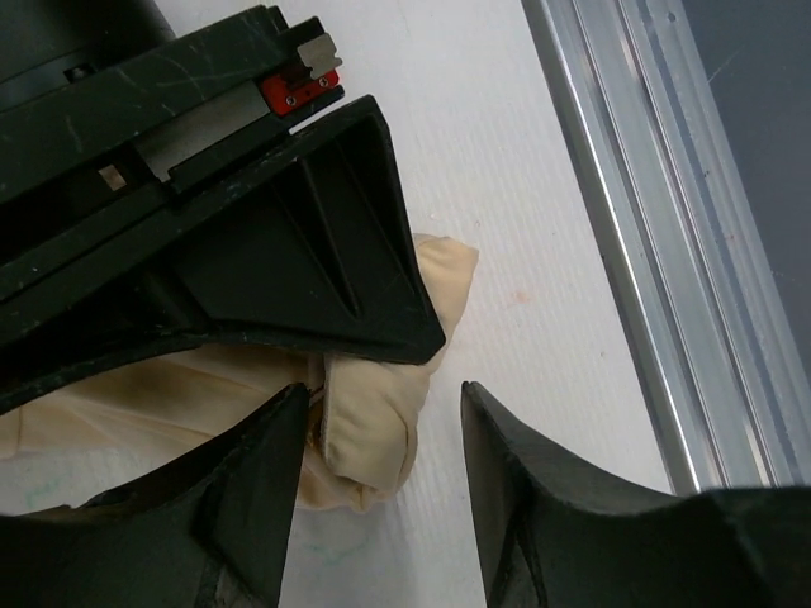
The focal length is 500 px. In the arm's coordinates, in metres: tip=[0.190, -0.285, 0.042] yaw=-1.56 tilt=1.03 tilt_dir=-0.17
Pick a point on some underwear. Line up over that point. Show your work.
Underwear: at (375, 412)
Where the gripper would land: (386, 389)
Gap right in the image: about -0.005 m
Gap up in the image: about -0.006 m
Image right, in the arm's axes = (cos(yaw), sin(yaw)) = (cos(-1.56), sin(-1.56)) = (0.011, -1.000)
Image up, in the arm's axes = (-sin(yaw), cos(yaw)) = (1.000, 0.011)
Move = gap right * image right + gap up * image up = -0.005 * (0.011, -1.000) + (-0.006) * (1.000, 0.011) = (-0.006, 0.005) m
New position = tip + move = (0.190, -0.285) + (-0.006, 0.005) = (0.184, -0.280) m
Length of the move = sqrt((-0.006)^2 + 0.005^2) = 0.008 m
Lined up already (within 0.02 m)? 0.008 < 0.02, so yes
